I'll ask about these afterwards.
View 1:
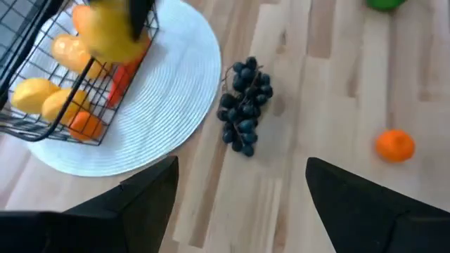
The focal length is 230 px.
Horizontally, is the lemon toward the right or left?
left
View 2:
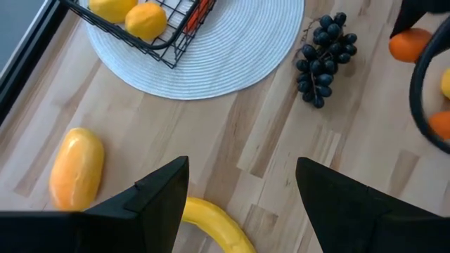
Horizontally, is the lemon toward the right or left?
left
